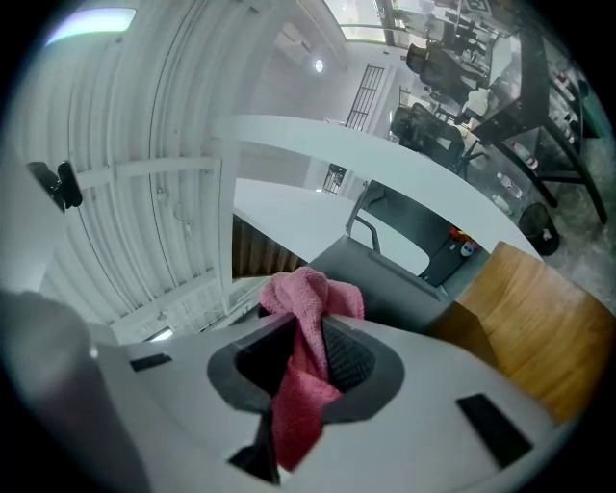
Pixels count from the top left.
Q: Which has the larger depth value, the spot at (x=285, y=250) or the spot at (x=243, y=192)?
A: Farther: the spot at (x=285, y=250)
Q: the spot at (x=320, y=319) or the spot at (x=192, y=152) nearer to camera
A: The spot at (x=320, y=319) is nearer the lens.
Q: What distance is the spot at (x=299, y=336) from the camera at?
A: 9.8 centimetres or so.
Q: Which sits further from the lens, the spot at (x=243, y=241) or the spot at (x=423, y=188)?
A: The spot at (x=243, y=241) is the farther one.
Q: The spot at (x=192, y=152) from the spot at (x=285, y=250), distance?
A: Estimated: 213.7 centimetres.
